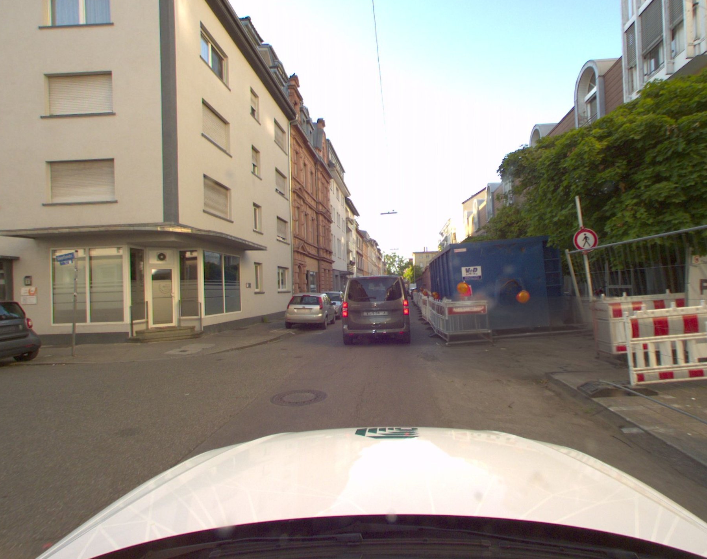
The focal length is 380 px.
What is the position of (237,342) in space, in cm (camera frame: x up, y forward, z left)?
(-188, 1176, 344)

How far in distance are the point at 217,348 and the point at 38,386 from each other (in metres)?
4.33

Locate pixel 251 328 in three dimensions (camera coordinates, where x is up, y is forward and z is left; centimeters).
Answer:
(-196, 1578, 407)

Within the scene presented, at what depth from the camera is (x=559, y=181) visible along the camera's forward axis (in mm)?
7577

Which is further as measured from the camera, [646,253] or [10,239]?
[10,239]

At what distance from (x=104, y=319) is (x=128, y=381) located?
6576 mm

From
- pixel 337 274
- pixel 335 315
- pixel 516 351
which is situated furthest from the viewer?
pixel 337 274

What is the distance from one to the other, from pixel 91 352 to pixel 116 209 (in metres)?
4.38

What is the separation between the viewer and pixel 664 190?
5.46 m

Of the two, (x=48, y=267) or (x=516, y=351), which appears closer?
(x=516, y=351)

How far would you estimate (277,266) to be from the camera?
850 inches

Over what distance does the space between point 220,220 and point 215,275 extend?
214 centimetres

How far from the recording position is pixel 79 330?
487 inches

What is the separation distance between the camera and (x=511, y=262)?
8.66 meters

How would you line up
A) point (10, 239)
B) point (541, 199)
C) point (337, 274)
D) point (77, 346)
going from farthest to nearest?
point (337, 274)
point (10, 239)
point (77, 346)
point (541, 199)

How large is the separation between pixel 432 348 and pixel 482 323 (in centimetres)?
229

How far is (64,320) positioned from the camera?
12.5 m

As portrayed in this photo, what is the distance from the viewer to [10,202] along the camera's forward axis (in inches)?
501

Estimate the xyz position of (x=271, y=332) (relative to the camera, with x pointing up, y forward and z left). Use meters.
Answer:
(-1.91, 14.07, 2.93)

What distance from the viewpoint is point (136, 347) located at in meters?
11.3

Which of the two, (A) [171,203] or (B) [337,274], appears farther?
(B) [337,274]

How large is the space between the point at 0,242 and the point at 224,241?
21.1ft

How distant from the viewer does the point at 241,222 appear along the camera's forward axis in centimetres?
1701
